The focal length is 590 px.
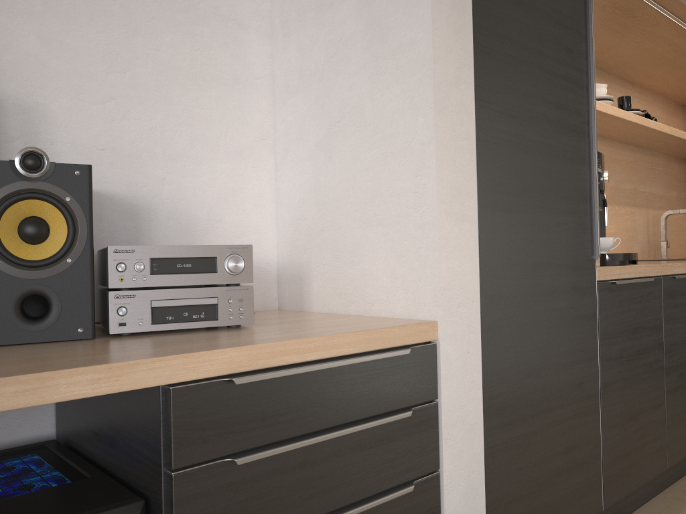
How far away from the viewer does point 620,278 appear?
6.25 feet

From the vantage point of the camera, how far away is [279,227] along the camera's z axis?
1.73 metres

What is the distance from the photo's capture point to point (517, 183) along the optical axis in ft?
4.97

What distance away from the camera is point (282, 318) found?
4.76 ft

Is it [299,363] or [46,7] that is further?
[46,7]

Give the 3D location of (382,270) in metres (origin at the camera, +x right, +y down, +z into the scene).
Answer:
(0.10, 0.03, 1.42)

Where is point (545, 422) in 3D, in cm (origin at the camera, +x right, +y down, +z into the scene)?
(54, 44, 158)

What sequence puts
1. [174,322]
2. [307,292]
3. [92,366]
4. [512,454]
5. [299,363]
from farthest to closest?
[307,292], [512,454], [174,322], [299,363], [92,366]

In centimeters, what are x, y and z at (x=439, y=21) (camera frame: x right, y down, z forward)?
(21, -52, 132)

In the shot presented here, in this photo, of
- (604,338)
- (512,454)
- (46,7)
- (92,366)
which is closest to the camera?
(92,366)

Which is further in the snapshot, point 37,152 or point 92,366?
point 37,152

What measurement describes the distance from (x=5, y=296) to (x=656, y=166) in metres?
3.67

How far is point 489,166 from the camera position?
4.70 feet

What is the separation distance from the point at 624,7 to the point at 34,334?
7.91 feet

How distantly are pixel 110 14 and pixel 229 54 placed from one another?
1.07 ft

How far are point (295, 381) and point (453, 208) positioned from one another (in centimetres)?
55

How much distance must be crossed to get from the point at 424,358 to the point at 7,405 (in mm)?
790

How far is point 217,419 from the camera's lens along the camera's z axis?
930mm

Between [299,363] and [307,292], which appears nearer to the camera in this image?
[299,363]

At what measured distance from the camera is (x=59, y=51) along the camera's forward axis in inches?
53.2

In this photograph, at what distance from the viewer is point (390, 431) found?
1.19 metres

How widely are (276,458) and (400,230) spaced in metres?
0.60

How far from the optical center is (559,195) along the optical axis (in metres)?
1.65
